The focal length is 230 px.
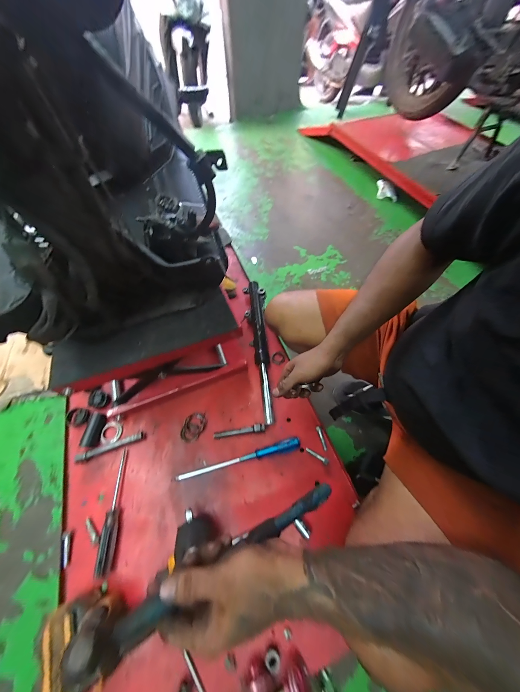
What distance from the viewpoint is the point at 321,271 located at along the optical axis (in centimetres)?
102.9

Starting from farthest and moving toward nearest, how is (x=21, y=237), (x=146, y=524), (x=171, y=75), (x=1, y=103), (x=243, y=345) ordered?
(x=171, y=75), (x=243, y=345), (x=146, y=524), (x=21, y=237), (x=1, y=103)

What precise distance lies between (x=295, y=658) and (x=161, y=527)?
31.9 cm

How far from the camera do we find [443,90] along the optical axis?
3.615ft

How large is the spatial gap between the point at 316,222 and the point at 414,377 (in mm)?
1204

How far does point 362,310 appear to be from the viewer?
367 millimetres

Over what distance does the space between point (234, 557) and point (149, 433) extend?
16.96 inches

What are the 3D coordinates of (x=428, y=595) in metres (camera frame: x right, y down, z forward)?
(0.156, 0.232, 0.210)

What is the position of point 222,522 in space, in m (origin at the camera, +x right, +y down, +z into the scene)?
(-0.078, 0.367, 0.470)

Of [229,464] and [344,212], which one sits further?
[344,212]

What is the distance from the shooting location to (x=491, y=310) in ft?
0.673

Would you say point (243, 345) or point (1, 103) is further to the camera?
point (243, 345)

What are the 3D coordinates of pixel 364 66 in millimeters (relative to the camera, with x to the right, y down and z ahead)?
(835, -2229, 1806)

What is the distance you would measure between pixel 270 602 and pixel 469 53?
1820 mm

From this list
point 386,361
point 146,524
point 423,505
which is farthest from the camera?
point 146,524

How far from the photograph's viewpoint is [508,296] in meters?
0.187

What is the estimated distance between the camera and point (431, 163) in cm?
116.2

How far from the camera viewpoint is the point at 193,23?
1628mm

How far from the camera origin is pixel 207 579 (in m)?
0.206

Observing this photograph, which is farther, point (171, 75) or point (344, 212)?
point (171, 75)

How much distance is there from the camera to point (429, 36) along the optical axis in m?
0.947

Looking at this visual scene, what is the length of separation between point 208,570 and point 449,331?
363 millimetres

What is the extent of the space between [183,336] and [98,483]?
0.399 metres
